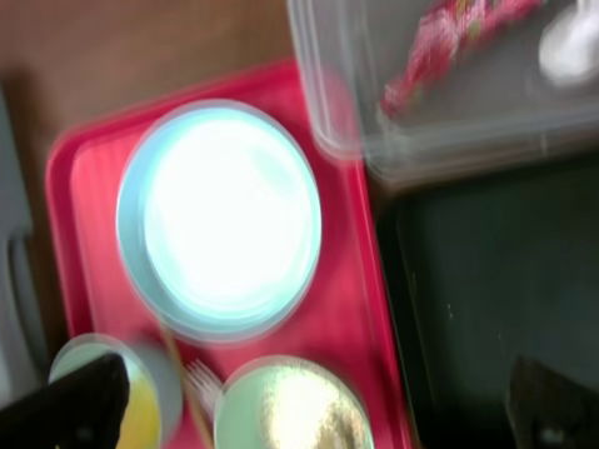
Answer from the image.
**Question:** If a tool sits on the left side of the red wrapper at pixel (460, 24) in the camera's view and pushes it sideways, will the red wrapper at pixel (460, 24) move away from the gripper?
**Answer:** yes

**Question:** Suppose the planner mirrors the frame horizontally. Which side, left or right, holds the red wrapper at pixel (460, 24)?
**Answer:** left

**Question:** Which side edge of the frame is the black tray at pixel (552, 260) farthest from: left or right?
**Answer:** left

**Question:** Could the gripper sweep through the whole left half of the photo and hit the part of the black tray at pixel (552, 260)?
**Answer:** no

